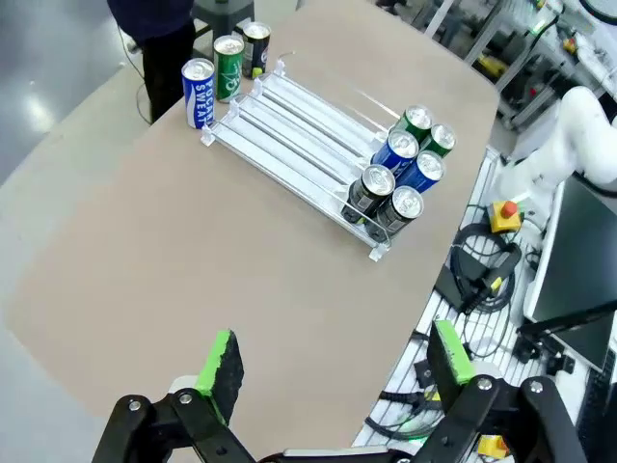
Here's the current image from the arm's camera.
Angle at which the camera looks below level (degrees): 66 degrees
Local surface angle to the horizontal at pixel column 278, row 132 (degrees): 1 degree
